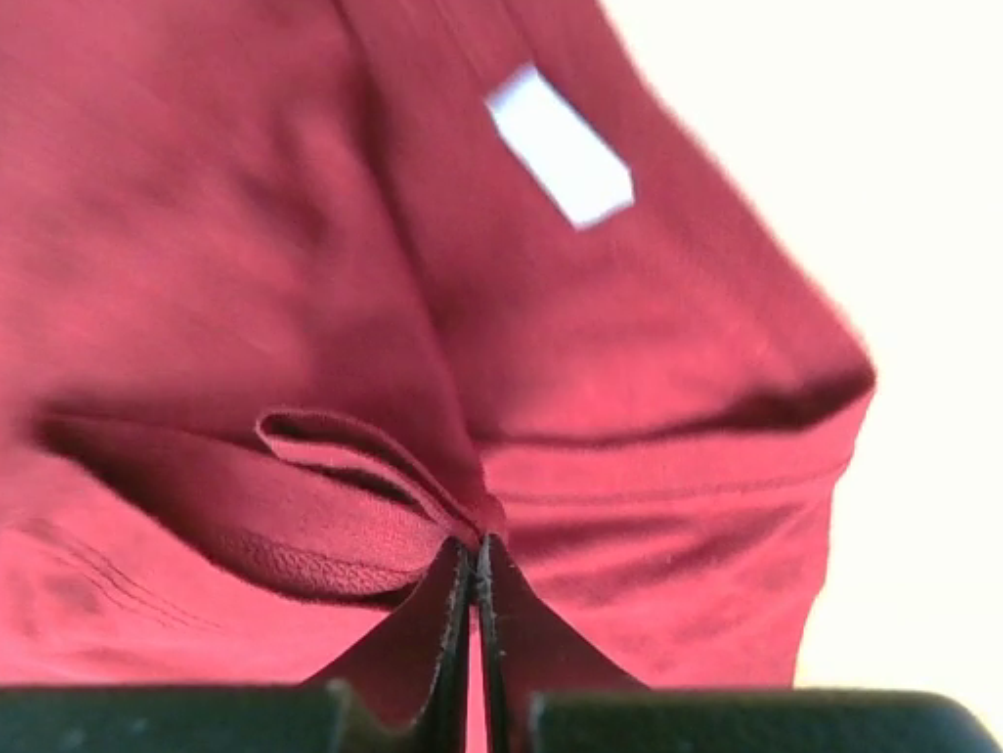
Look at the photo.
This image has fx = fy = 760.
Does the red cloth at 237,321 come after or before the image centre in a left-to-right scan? before
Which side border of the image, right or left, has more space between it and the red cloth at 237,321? right
